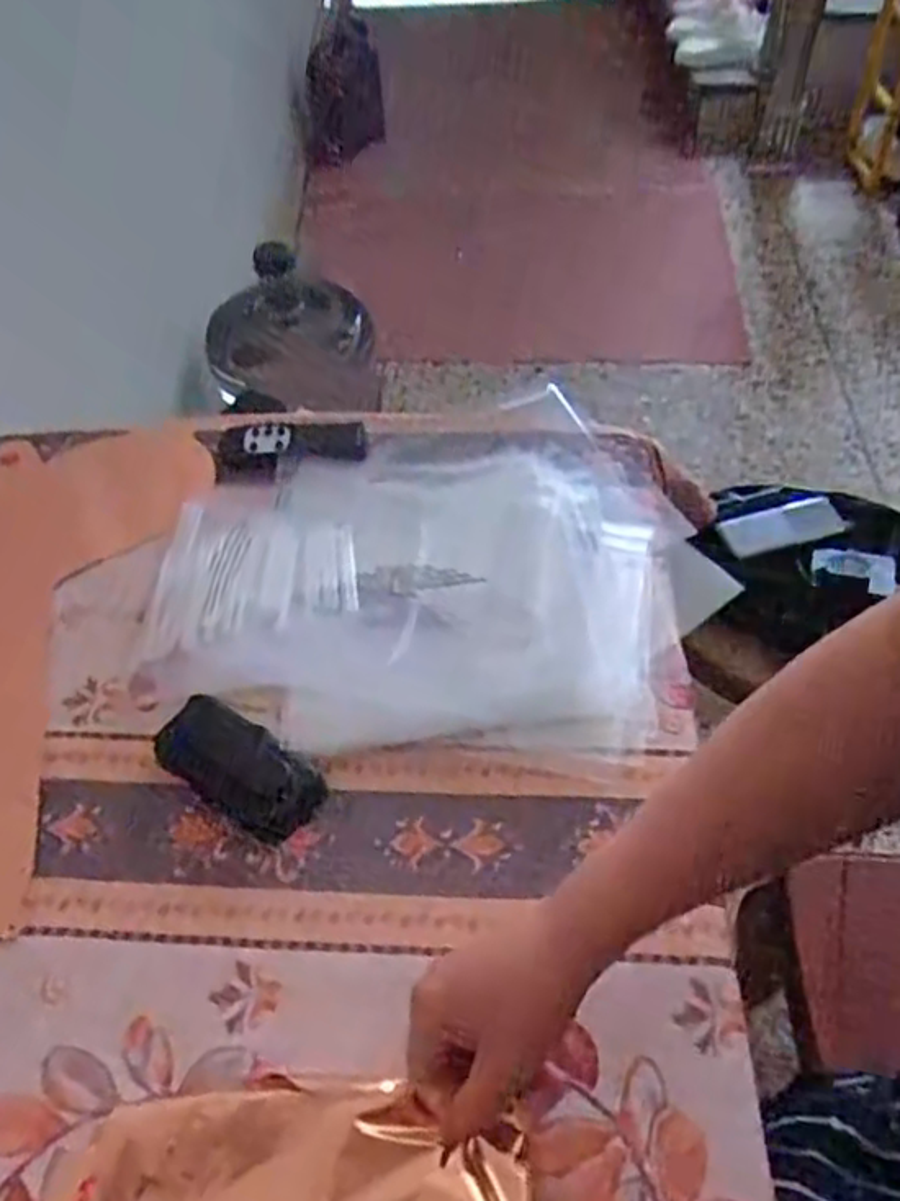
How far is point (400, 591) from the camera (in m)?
0.649
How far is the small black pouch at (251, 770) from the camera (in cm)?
57.3
